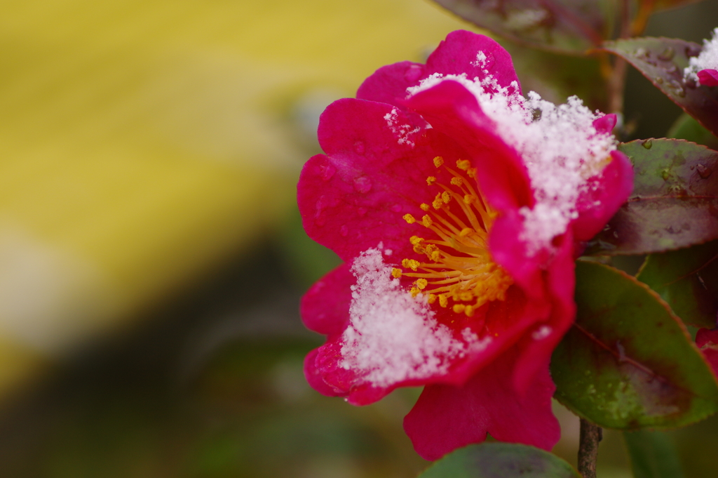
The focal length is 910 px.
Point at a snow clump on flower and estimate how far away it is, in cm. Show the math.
Location: (542, 149)
Edges: (479, 59), (576, 215)
Span in pixels = sqrt((576 - 479)^2 + (215 - 59)^2) = 184 px
True span ≈ 2.5 cm
Distance = focal length * true span / span in pixels = 910 * 2.5 / 184 = 12.4 cm
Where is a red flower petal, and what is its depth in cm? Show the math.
Location: (483, 413)
Edges: (404, 424), (549, 402)
Span in pixels = sqrt((549 - 404)^2 + (424 - 402)^2) = 147 px
True span ≈ 2.1 cm
Distance = focal length * true span / span in pixels = 910 * 2.1 / 147 = 13.0 cm
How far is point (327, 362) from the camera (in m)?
0.14
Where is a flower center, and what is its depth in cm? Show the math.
Location: (456, 246)
Edges: (442, 157), (460, 312)
Span in pixels = sqrt((460 - 442)^2 + (312 - 157)^2) = 156 px
True span ≈ 2.5 cm
Distance = focal length * true span / span in pixels = 910 * 2.5 / 156 = 14.6 cm
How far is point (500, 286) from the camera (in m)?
0.14
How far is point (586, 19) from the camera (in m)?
0.18
